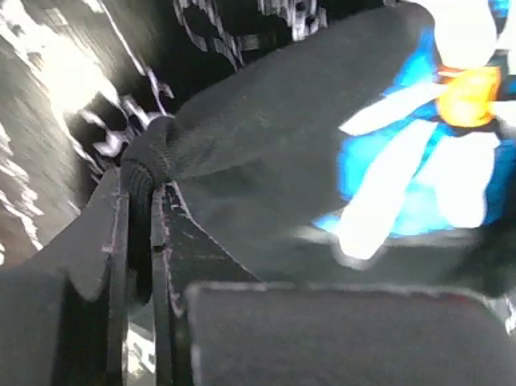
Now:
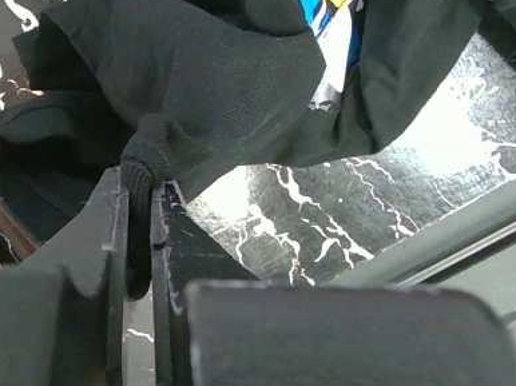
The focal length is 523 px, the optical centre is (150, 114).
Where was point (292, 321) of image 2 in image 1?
on the gripper
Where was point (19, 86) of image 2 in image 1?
out of view
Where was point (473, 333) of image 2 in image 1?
on the gripper
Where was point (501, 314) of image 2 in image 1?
on the gripper
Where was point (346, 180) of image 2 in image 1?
hidden
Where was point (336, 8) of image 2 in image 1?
hidden
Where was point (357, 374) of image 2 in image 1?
on the gripper
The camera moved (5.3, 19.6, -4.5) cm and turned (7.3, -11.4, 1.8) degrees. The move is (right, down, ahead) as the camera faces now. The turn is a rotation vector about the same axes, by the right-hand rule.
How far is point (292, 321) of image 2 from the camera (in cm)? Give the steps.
In image 1: it moves with the camera, so can't triangulate
Depth by eye ≈ 3.5 cm
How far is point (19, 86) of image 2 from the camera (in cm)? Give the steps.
In image 1: out of view, so can't triangulate
Depth by eye ≈ 40.1 cm
